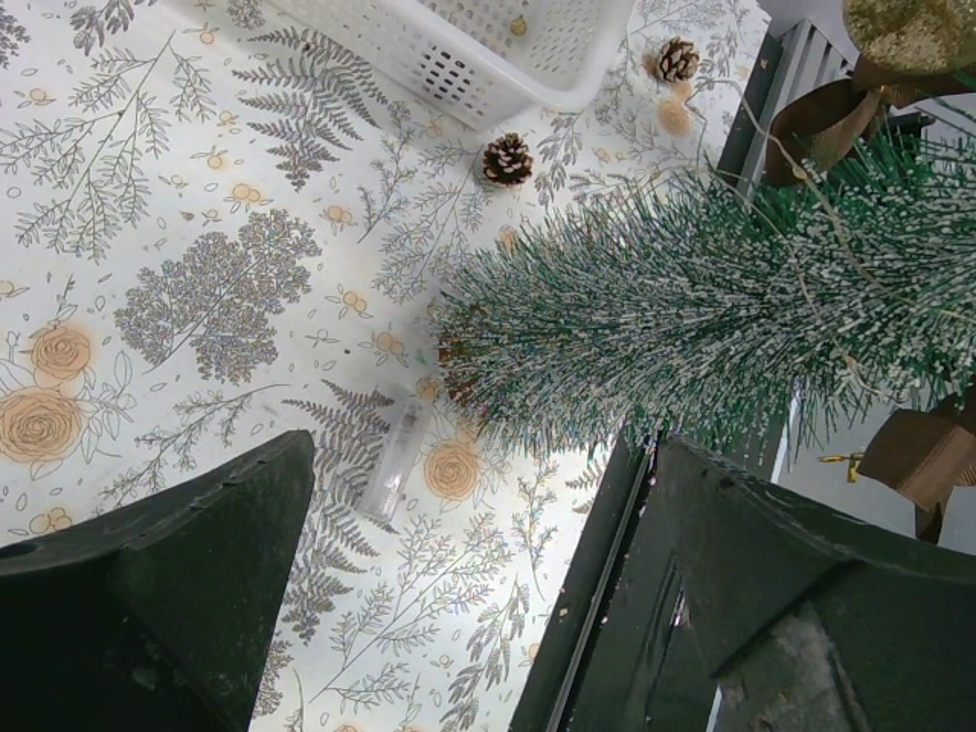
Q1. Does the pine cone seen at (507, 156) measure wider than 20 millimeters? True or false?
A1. true

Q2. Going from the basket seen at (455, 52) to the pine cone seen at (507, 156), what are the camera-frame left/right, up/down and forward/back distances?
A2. 33 millimeters right / 30 millimeters down / 88 millimeters forward

